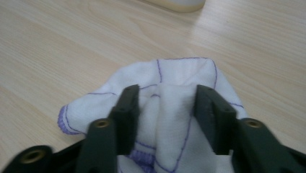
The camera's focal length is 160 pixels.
The Euclidean distance from pixel (81, 50) to the cloth at (180, 77) measures 12 cm.
The segment joining pixel (139, 162) and pixel (290, 84) has a length of 17 cm.
The 3D distance between pixel (125, 146) and pixel (187, 35) comes to 16 cm.
